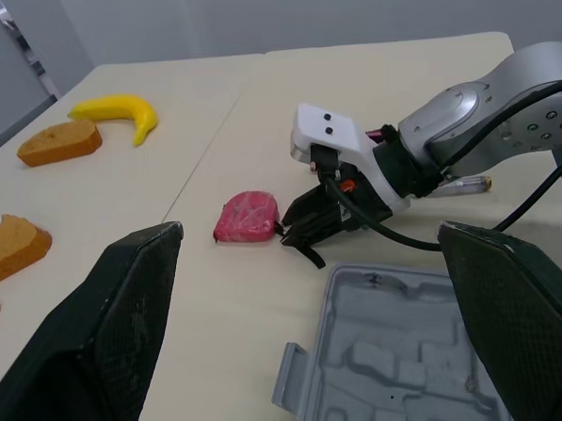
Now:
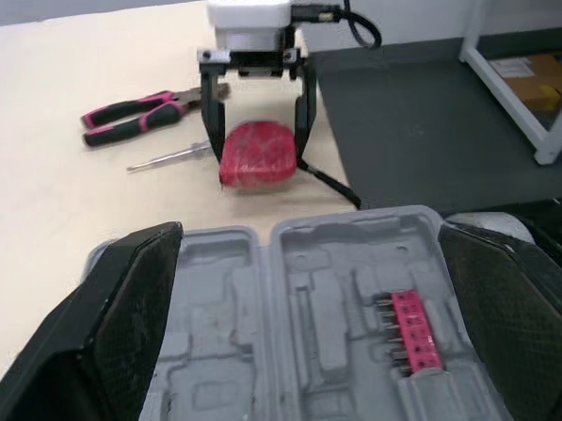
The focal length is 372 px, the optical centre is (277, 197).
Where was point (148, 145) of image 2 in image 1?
hidden
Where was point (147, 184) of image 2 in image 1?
hidden
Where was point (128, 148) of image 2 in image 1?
hidden
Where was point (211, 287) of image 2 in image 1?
[444, 328]
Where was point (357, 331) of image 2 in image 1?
out of view
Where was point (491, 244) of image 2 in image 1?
on the gripper
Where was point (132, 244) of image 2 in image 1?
on the gripper
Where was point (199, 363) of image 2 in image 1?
[435, 398]
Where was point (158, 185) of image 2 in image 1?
hidden
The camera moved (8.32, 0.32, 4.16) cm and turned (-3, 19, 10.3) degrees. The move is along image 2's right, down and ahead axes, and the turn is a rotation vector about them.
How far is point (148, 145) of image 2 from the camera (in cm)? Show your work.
Same point in image 1: hidden, so can't triangulate
Estimated depth ~ 35.9 cm
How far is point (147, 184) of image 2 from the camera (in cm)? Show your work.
Same point in image 1: hidden, so can't triangulate
Estimated depth ~ 32.5 cm
